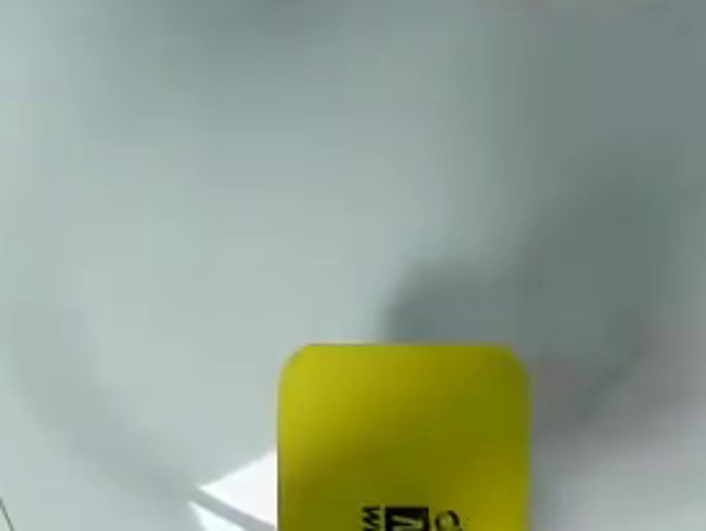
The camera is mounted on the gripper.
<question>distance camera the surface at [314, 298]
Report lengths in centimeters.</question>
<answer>17.9 cm.</answer>
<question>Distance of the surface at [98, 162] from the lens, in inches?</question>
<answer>7.8 in.</answer>
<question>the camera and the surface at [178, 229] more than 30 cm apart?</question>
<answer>No.</answer>
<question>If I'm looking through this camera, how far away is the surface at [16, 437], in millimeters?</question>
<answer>187 mm.</answer>
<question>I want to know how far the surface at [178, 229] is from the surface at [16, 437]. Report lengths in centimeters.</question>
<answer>11.3 cm.</answer>
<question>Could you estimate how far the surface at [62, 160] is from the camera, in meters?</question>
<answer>0.202 m.</answer>
